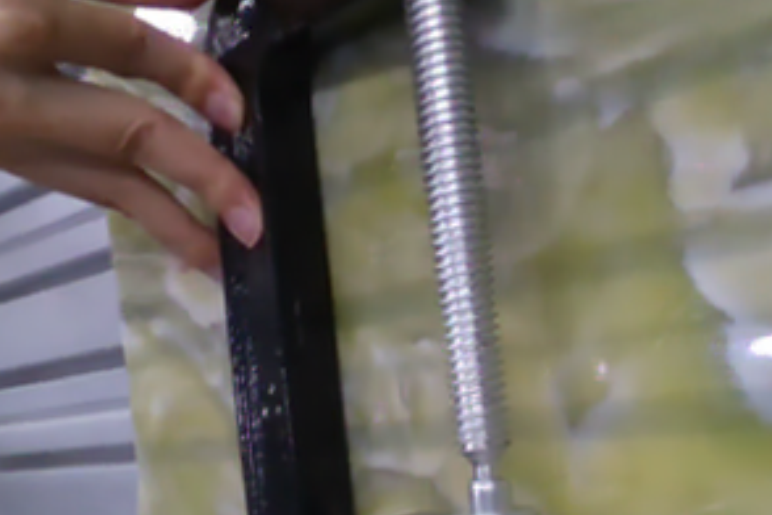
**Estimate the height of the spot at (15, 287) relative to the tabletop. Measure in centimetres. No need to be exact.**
Approximately 0 centimeters

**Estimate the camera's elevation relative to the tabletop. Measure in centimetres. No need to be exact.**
Approximately 23 centimeters

